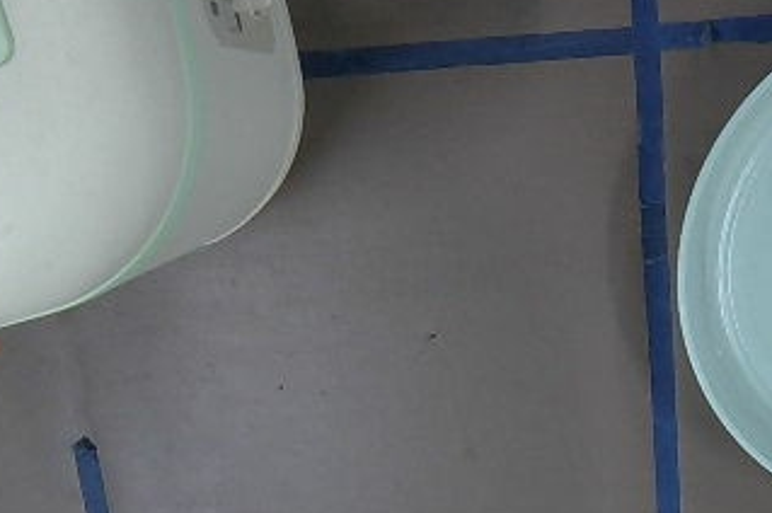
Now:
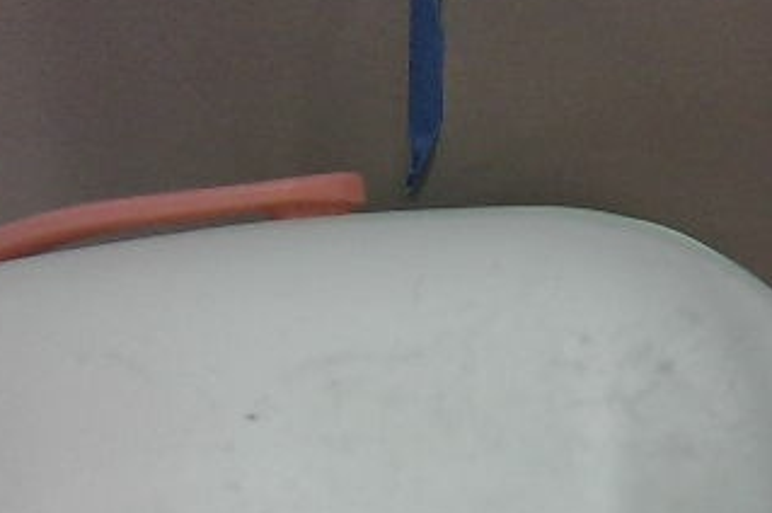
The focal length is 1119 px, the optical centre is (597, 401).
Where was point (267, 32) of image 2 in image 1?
out of view
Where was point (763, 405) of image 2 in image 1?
out of view
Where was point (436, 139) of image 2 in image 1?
out of view
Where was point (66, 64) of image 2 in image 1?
out of view
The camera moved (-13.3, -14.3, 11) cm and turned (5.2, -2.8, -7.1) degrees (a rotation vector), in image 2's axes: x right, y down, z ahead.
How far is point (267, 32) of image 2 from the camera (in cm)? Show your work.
In image 1: out of view, so can't triangulate
Estimated depth ≈ 32.3 cm
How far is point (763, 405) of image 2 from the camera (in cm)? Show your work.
In image 1: out of view, so can't triangulate
Estimated depth ≈ 14.8 cm
